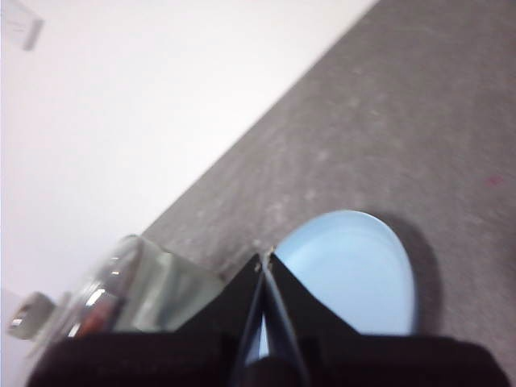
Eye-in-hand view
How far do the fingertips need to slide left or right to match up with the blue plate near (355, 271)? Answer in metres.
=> My estimate is 0.078 metres right.
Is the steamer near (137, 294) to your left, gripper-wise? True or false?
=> true
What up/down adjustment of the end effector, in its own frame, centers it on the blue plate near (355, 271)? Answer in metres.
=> Go 0.104 metres down.
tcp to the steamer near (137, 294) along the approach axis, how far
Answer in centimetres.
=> Approx. 15.3 centimetres.
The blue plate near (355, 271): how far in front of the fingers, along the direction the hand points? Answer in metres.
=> 0.152 metres in the pointing direction.
